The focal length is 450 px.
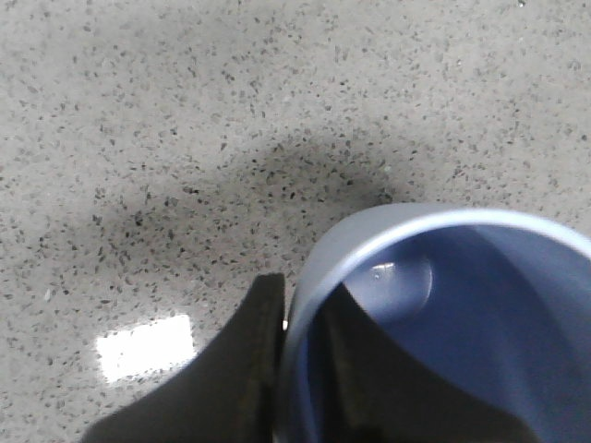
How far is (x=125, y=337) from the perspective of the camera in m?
0.182

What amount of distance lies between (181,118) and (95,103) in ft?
0.110

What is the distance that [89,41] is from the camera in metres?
0.182

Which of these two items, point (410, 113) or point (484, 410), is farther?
point (410, 113)

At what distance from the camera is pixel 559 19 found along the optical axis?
8.22 inches

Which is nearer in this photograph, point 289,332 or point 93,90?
point 289,332

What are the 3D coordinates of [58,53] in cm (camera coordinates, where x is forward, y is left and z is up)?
(18.0, 9.4, 5.8)

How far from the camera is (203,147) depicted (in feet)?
0.613

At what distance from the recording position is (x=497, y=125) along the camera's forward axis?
204 millimetres

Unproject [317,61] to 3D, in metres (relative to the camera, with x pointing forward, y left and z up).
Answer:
(0.194, -0.009, 0.060)

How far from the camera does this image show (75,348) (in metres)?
0.179

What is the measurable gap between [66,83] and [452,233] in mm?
159

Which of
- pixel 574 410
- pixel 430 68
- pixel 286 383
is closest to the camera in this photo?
pixel 286 383

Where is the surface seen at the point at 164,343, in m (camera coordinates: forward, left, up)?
(0.184, 0.053, -0.058)

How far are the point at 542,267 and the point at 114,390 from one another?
0.160 meters

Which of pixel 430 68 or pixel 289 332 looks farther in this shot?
pixel 430 68

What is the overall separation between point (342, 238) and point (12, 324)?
0.136 meters

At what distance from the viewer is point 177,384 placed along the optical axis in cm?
7.1

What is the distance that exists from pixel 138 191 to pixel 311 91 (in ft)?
0.272

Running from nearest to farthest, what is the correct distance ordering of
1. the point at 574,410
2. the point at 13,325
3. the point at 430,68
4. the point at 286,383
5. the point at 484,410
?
1. the point at 484,410
2. the point at 286,383
3. the point at 574,410
4. the point at 13,325
5. the point at 430,68

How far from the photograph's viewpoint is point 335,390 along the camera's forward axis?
77mm

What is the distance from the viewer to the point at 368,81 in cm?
19.7

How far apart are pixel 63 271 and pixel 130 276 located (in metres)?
0.025
